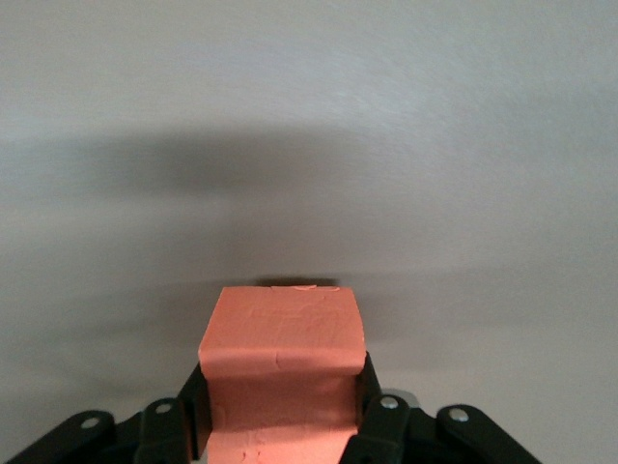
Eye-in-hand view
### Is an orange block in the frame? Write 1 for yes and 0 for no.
1

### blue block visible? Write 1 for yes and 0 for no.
0

